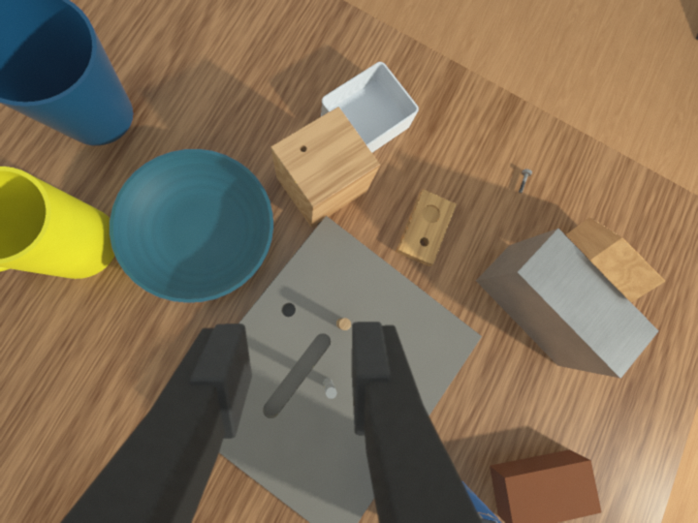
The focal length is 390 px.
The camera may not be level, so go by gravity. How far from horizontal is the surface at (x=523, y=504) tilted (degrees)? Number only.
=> 0
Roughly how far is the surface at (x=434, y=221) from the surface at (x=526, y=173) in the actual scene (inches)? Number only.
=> 4.5
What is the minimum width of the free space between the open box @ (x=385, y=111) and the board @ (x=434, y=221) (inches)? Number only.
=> 2.4
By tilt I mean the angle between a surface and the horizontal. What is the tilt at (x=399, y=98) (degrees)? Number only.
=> 90
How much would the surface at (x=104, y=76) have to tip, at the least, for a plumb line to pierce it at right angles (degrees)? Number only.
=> 82
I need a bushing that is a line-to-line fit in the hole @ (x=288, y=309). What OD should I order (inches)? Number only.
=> 0.5
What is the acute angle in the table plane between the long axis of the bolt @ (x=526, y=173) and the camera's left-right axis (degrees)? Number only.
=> 68
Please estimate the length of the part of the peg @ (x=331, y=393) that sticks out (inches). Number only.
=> 1.8
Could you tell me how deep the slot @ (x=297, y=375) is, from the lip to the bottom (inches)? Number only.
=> 0.4
